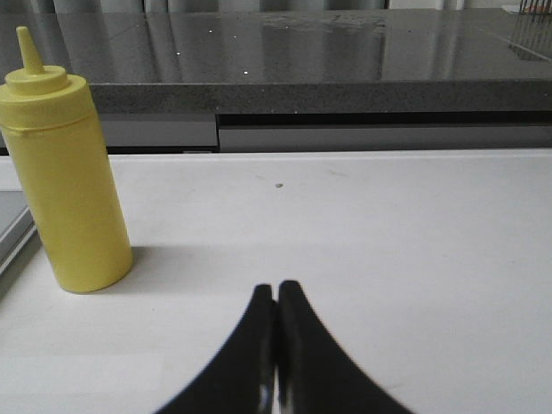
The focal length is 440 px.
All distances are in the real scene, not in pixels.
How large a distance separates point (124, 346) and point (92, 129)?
0.502ft

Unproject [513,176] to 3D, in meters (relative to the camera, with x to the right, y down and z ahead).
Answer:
(0.275, -0.036, 0.510)

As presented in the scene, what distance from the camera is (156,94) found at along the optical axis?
1.763ft

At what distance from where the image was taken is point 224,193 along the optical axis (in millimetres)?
495

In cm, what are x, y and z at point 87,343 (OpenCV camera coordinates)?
(-13.3, 9.6, 31.3)

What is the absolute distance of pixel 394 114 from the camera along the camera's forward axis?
22.45 inches

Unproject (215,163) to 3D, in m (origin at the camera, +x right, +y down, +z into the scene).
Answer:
(-0.078, -0.057, 0.562)

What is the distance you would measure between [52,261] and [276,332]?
31.2cm

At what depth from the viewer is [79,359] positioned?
0.302m

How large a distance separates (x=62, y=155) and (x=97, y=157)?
25mm

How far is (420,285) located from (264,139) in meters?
0.305

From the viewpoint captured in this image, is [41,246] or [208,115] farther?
[208,115]

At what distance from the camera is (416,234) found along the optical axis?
0.417 meters

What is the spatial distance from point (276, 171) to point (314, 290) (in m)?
0.214

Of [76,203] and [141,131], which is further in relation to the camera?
[141,131]

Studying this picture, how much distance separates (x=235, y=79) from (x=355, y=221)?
0.242m

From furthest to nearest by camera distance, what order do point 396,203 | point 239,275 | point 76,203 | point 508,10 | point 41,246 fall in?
point 508,10 → point 396,203 → point 41,246 → point 239,275 → point 76,203

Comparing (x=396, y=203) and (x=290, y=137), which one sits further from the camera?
(x=290, y=137)

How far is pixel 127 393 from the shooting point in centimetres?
27.9

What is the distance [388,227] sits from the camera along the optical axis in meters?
0.429

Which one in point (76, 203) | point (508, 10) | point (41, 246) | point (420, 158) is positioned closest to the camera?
point (76, 203)

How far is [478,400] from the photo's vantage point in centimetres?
26.9

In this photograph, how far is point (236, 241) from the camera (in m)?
0.417
